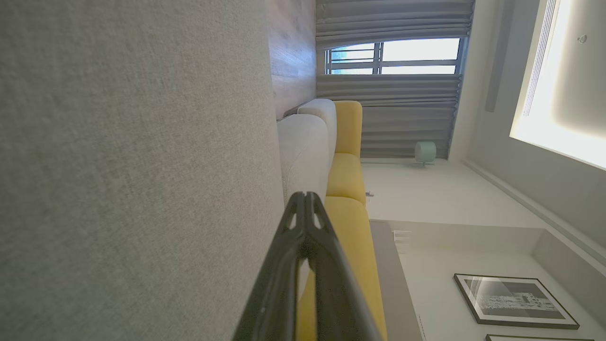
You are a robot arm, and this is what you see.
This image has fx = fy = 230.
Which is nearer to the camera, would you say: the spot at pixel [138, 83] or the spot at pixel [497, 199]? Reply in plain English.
The closer one is the spot at pixel [138, 83].
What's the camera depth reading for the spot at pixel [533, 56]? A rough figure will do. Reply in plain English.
Around 2.2 m.
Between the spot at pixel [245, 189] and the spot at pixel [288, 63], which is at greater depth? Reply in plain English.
My answer is the spot at pixel [288, 63].
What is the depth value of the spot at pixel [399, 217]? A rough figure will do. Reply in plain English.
The camera is 2.1 m from the spot at pixel [399, 217].
